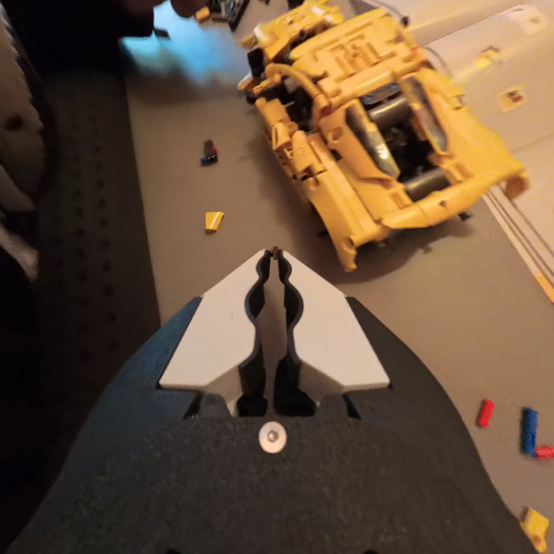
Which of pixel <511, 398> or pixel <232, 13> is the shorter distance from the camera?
pixel <511, 398>
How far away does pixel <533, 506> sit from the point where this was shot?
12.8cm
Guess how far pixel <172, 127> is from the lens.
24.9cm
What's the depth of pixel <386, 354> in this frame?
7.2cm
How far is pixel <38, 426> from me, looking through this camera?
16.2cm
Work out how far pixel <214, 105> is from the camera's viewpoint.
24.8cm
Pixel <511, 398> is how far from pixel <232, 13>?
44.8cm
